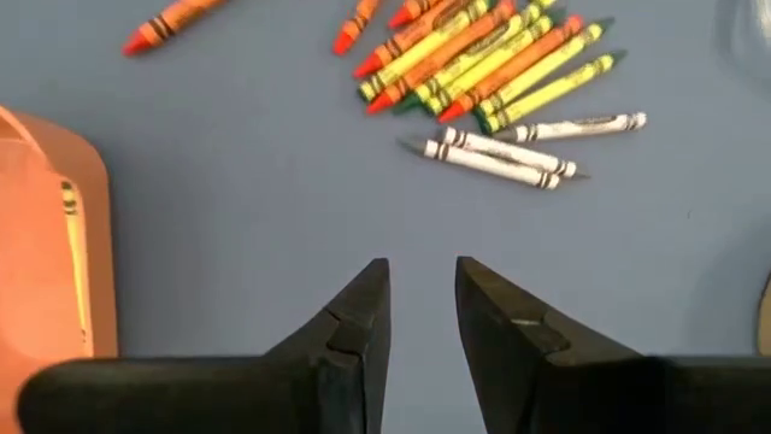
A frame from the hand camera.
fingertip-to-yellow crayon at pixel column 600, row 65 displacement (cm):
10.6 right, then 5.7 up, then 13.1 forward
